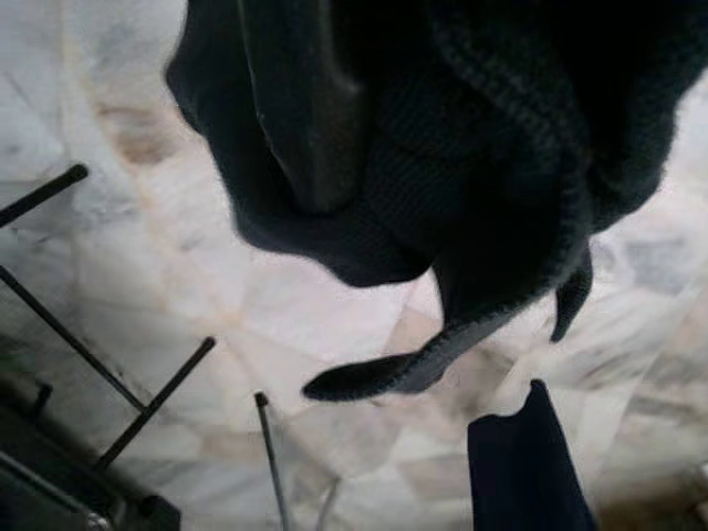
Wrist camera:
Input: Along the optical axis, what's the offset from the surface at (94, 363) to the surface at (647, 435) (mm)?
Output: I'd say 447 mm.
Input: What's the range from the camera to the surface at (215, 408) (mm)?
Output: About 1080 mm.
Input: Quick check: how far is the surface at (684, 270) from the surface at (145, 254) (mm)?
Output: About 1069 mm.
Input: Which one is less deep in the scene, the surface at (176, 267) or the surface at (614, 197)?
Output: The closer one is the surface at (614, 197).
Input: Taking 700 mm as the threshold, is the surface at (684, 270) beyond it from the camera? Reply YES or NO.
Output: YES.
